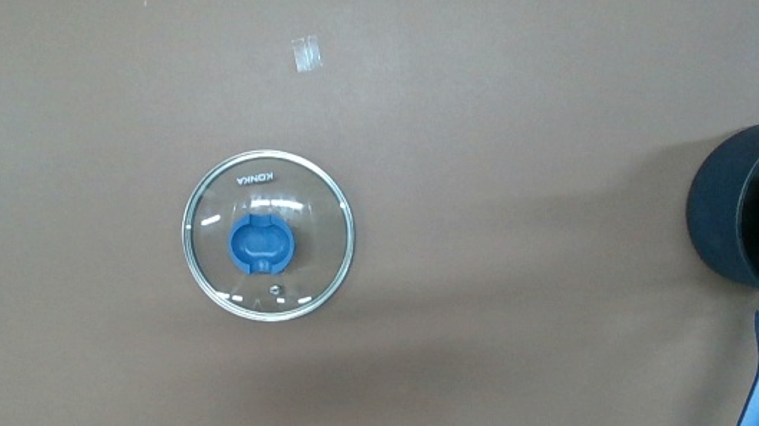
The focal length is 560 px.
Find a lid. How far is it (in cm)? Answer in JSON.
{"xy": [269, 235], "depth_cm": 51.0}
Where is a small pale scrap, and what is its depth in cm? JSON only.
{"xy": [309, 53], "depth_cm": 52.9}
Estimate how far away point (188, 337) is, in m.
0.58
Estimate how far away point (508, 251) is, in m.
0.55
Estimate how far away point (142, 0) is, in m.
0.53
